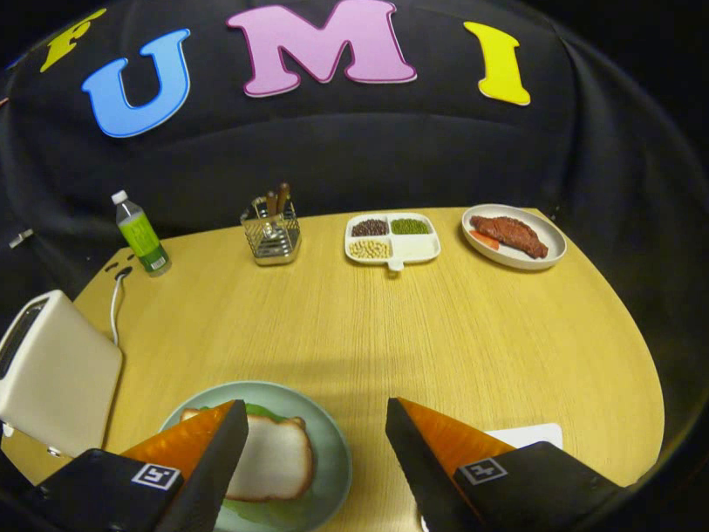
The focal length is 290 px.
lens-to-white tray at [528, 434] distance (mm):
193
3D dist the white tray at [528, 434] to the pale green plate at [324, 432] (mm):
205
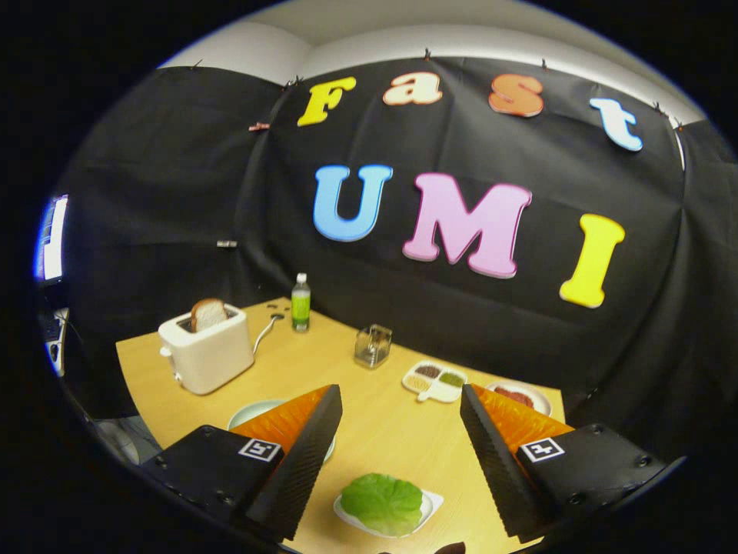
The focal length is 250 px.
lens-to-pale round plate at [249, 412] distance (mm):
389
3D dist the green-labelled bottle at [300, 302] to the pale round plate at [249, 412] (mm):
443
